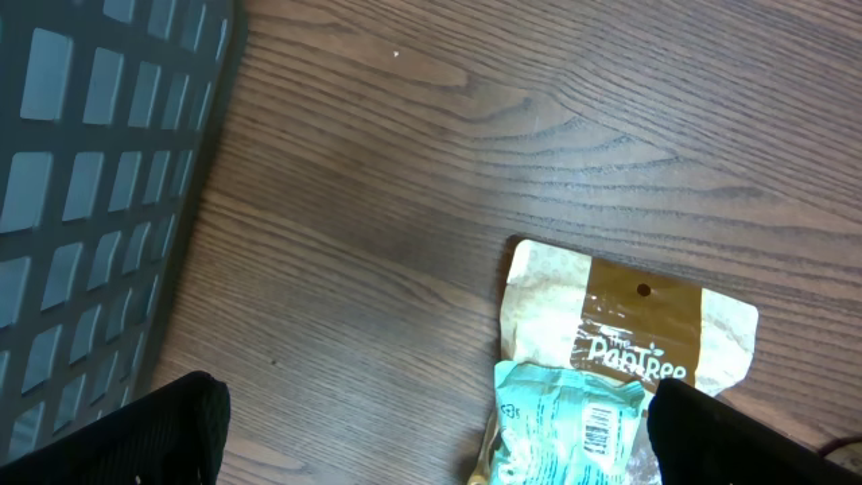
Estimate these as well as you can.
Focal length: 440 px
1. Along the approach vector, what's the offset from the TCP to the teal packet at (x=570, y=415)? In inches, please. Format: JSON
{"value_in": 4.0}
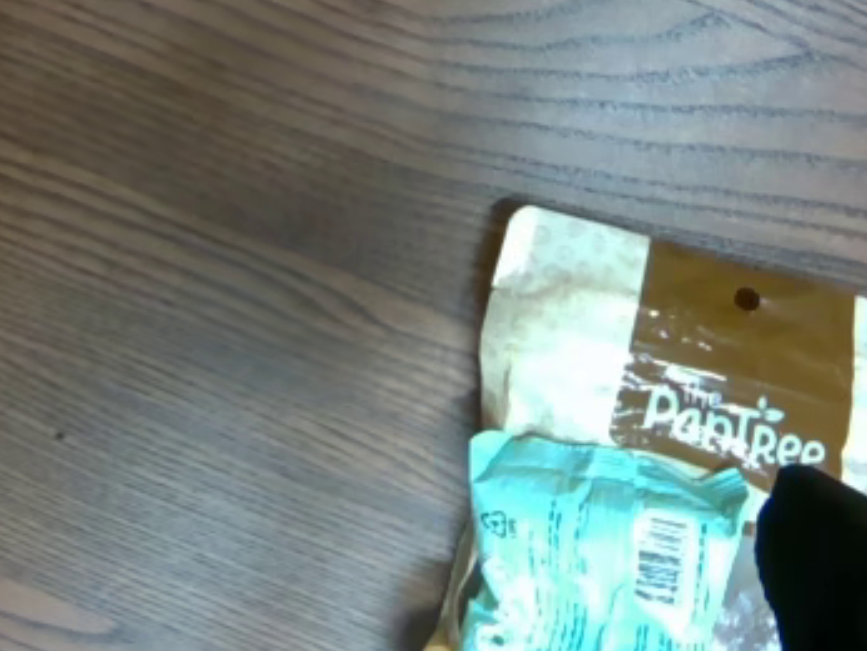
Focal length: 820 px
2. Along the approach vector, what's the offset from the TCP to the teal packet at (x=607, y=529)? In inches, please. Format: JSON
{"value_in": 4.0}
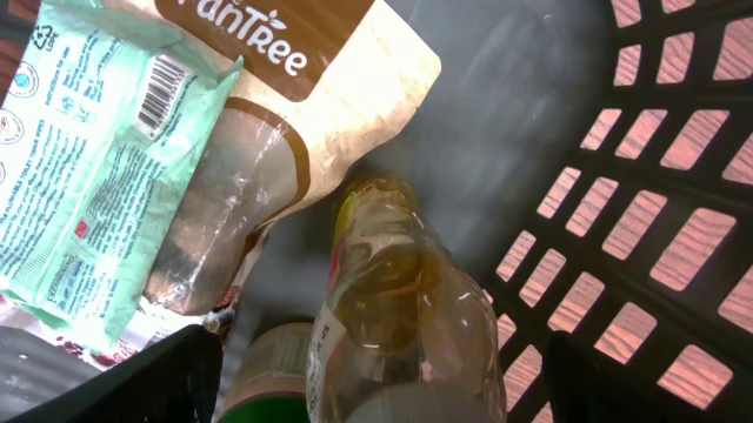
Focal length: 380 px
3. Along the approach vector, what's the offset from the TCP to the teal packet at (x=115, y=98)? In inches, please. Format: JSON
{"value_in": 2.9}
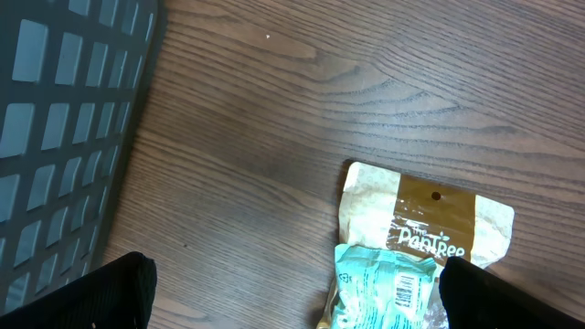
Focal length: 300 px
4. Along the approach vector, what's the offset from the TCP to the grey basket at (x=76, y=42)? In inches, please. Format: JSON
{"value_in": 3.5}
